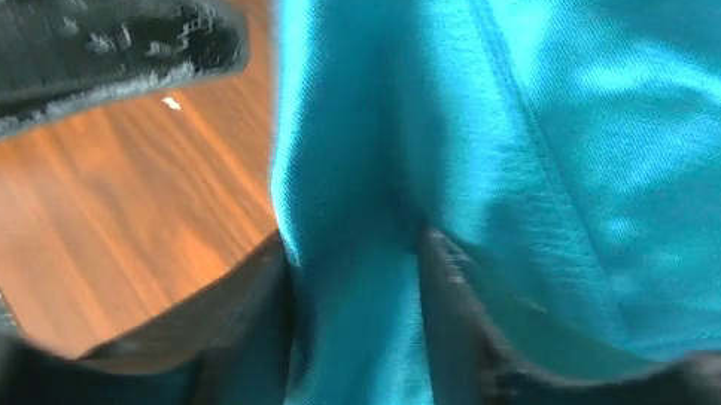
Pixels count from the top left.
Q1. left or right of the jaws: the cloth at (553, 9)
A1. It's right for the cloth at (553, 9).

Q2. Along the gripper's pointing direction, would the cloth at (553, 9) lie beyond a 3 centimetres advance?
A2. no

